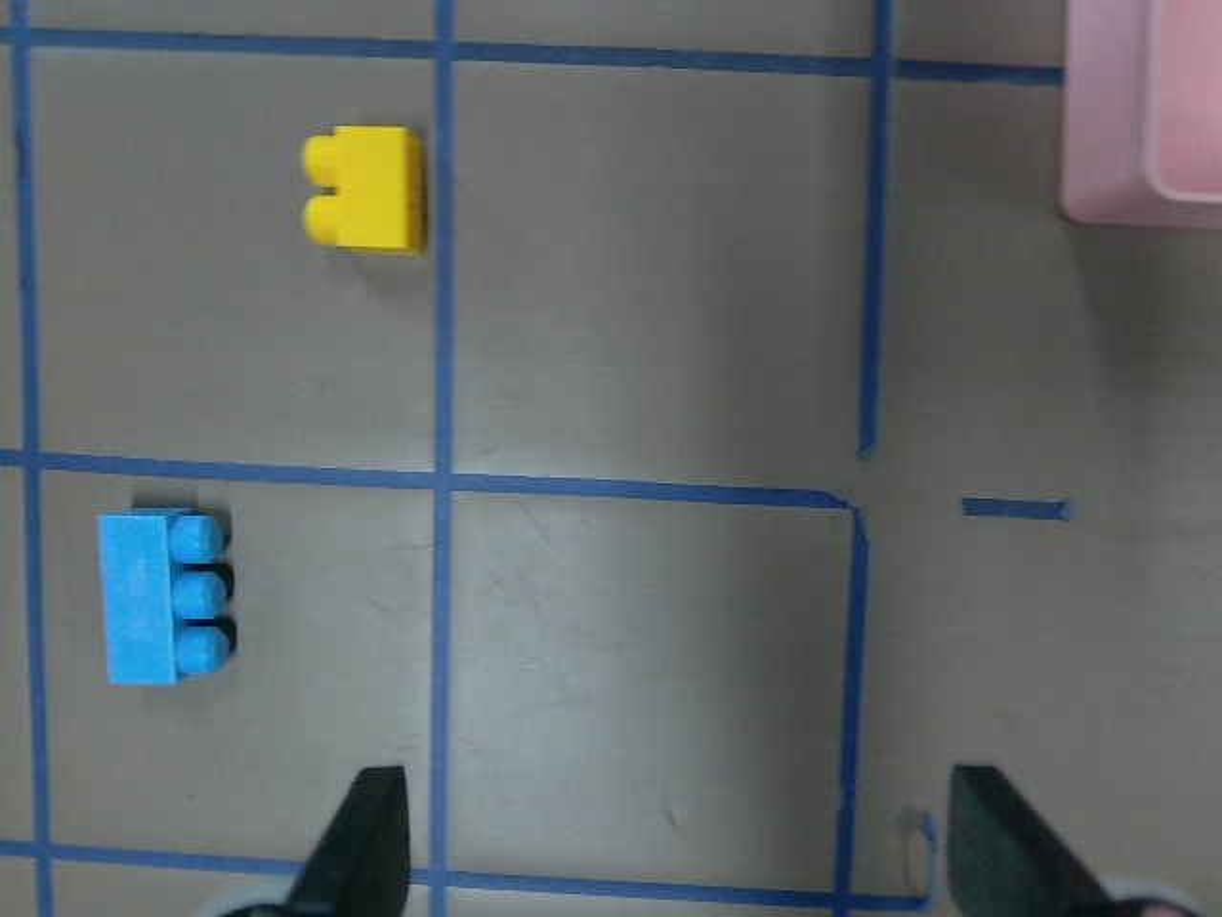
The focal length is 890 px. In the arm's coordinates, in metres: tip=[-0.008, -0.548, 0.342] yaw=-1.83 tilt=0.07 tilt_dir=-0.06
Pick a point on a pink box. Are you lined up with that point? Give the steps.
Pink box: at (1142, 67)
Going straight down, the gripper lands at: (651, 535)
Error right in the image ≈ 0.224 m
Error up in the image ≈ 0.221 m
Image right, in the arm's axes = (cos(yaw), sin(yaw)) = (cos(-1.83), sin(-1.83)) = (-0.256, -0.967)
Image up, in the arm's axes = (-sin(yaw), cos(yaw)) = (0.967, -0.256)
Move = error right × image right + error up × image up = 0.224 × (-0.256, -0.967) + 0.221 × (0.967, -0.256) = (0.156, -0.273) m
New position = tip + move = (-0.008, -0.548) + (0.156, -0.273) = (0.148, -0.821) m
Length of the move = √(0.156² + (-0.273)²) = 0.314 m
Lined up (within 0.02 m)? 0.314 ≥ 0.02, so no
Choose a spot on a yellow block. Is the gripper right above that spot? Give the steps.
Yellow block: at (371, 167)
Going straight down, the gripper lands at: (651, 535)
Error right in the image ≈ -0.145 m
Error up in the image ≈ 0.203 m
Image right, in the arm's axes = (cos(yaw), sin(yaw)) = (cos(-1.83), sin(-1.83)) = (-0.256, -0.967)
Image up, in the arm's axes = (-sin(yaw), cos(yaw)) = (0.967, -0.256)
Move = error right × image right + error up × image up = -0.145 × (-0.256, -0.967) + 0.203 × (0.967, -0.256) = (0.233, 0.088) m
New position = tip + move = (-0.008, -0.548) + (0.233, 0.088) = (0.225, -0.460) m
Length of the move = √(0.233² + 0.088²) = 0.249 m
Lined up (within 0.02 m)? 0.249 ≥ 0.02, so no
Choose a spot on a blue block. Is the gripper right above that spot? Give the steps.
Blue block: at (149, 549)
Going straight down, the gripper lands at: (651, 535)
Error right in the image ≈ -0.277 m
Error up in the image ≈ 0.001 m
Image right, in the arm's axes = (cos(yaw), sin(yaw)) = (cos(-1.83), sin(-1.83)) = (-0.256, -0.967)
Image up, in the arm's axes = (-sin(yaw), cos(yaw)) = (0.967, -0.256)
Move = error right × image right + error up × image up = -0.277 × (-0.256, -0.967) + 0.001 × (0.967, -0.256) = (0.072, 0.268) m
New position = tip + move = (-0.008, -0.548) + (0.072, 0.268) = (0.064, -0.280) m
Length of the move = √(0.072² + 0.268²) = 0.278 m
Lined up (within 0.02 m)? 0.278 ≥ 0.02, so no
